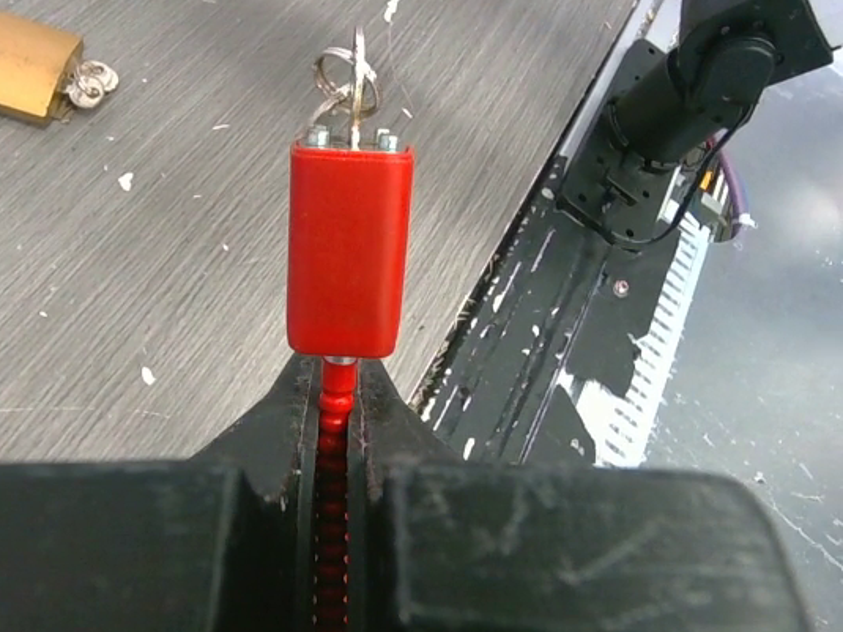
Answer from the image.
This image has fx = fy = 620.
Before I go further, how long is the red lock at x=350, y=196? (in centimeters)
3.0

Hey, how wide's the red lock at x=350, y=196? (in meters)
0.017

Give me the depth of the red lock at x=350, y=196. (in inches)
3.4

